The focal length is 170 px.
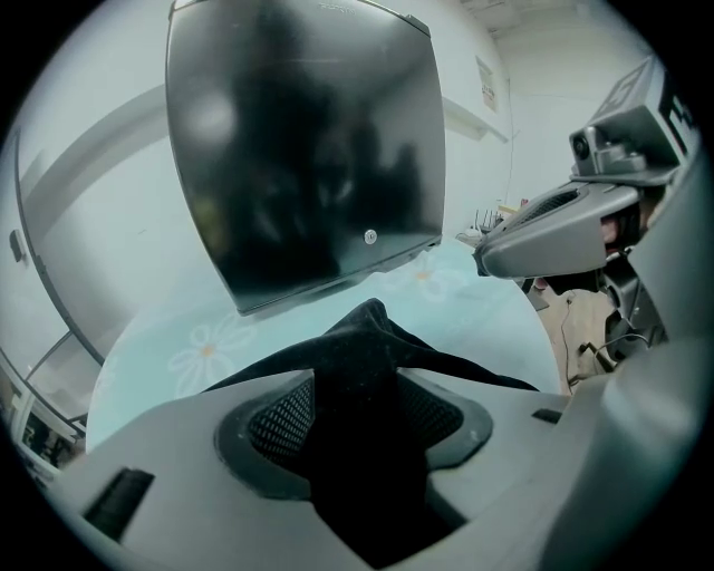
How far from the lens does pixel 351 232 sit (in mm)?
223

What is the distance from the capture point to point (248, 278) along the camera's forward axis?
18.6 cm

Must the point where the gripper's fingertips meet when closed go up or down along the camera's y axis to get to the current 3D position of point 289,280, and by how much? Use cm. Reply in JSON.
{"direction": "up", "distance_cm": 6.0}

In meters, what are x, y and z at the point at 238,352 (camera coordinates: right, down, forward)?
(-0.157, 0.089, 0.188)

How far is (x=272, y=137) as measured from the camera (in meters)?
0.13

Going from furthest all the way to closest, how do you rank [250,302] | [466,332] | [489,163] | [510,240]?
[489,163] → [250,302] → [466,332] → [510,240]

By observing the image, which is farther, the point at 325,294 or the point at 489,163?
the point at 489,163

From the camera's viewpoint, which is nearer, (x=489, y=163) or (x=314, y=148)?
(x=314, y=148)

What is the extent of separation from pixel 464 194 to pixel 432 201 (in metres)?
1.61

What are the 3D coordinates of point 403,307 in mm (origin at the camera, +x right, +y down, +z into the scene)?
(63, 29, 221)

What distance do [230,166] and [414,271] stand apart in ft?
0.97

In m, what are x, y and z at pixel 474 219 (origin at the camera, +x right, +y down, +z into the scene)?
(1.362, -0.769, 1.635)

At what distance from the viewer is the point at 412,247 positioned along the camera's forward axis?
0.974ft

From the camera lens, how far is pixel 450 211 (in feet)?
4.43

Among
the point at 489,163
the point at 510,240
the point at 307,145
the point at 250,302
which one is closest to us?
the point at 510,240

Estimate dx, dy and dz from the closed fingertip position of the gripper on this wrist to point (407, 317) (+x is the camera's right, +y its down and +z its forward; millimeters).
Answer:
(57, -13, 97)

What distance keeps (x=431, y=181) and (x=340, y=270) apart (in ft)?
0.73

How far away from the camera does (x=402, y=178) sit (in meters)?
0.22

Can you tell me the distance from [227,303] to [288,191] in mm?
256

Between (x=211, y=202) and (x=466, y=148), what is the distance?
1896mm

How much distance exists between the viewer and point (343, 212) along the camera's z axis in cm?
20.4

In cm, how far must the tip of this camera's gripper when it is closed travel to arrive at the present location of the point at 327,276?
15.0

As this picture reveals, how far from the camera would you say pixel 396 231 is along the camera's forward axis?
260 millimetres

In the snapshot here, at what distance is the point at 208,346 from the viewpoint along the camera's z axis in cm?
19.8

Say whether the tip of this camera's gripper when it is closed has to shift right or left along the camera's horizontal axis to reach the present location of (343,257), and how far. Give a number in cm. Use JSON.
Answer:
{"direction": "left", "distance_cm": 2.7}

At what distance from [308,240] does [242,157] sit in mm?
118

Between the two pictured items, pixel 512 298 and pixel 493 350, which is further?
pixel 512 298
